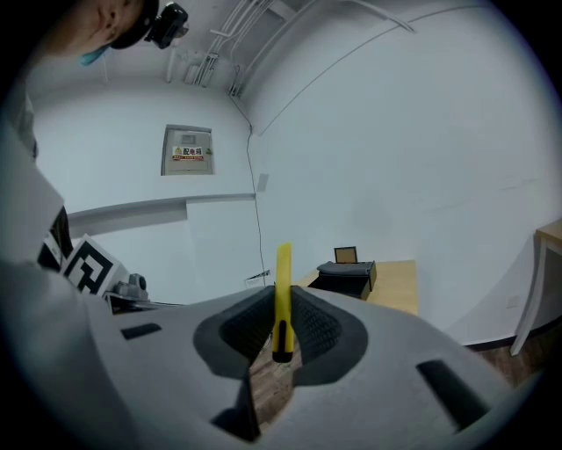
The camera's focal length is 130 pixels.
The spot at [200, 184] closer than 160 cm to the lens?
Yes
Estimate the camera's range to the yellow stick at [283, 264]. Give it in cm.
11.4 cm
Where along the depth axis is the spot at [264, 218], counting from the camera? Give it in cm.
134.1 cm
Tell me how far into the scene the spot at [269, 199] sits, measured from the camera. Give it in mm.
1306 mm
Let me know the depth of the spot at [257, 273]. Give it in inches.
47.9 in
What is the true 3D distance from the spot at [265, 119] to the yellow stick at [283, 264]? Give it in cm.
156.6 cm
